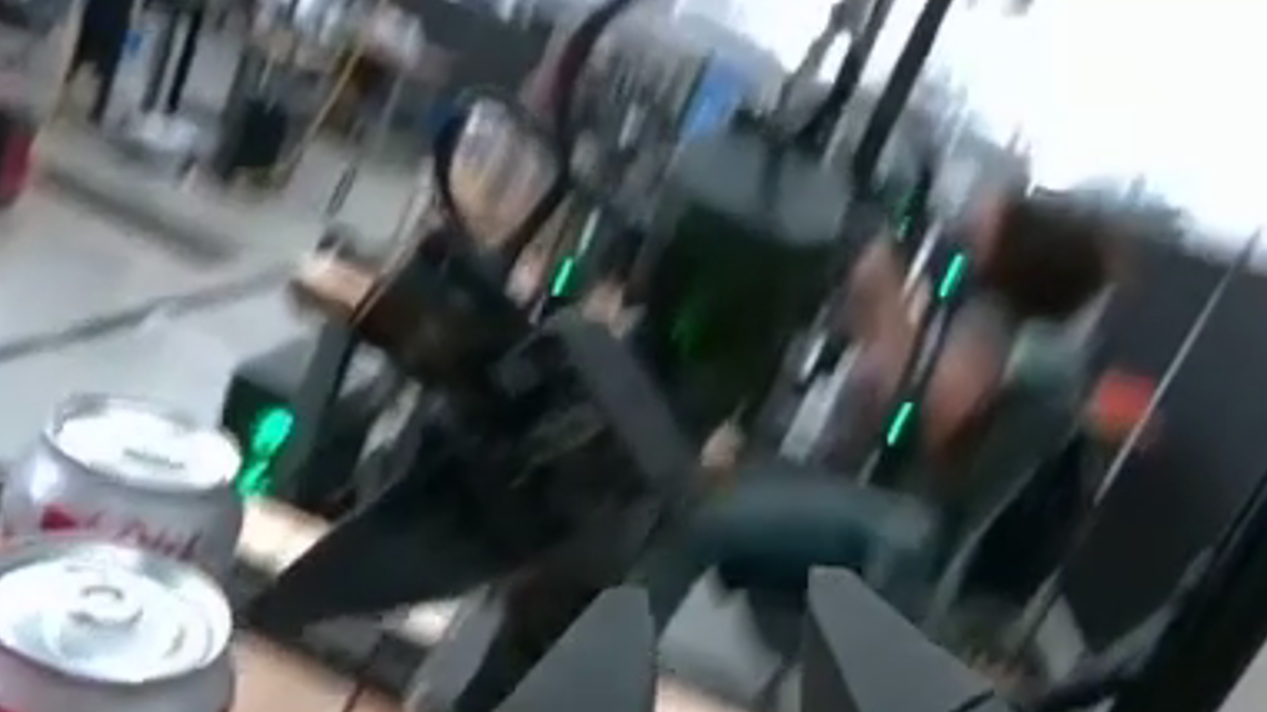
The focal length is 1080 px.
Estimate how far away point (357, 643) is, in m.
0.753
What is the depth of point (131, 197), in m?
5.000
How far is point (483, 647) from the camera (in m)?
0.730
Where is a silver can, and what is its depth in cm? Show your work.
Position in the image: (128, 470)
Endpoints: (25, 458), (240, 498)
Span in the image = √((240 − 25)² + (498 − 458)²) = 219 px
Actual span ≈ 5.3 cm
Depth = focal length × actual span ÷ span in the image = 1080 × 5.3 ÷ 219 = 26.1 cm
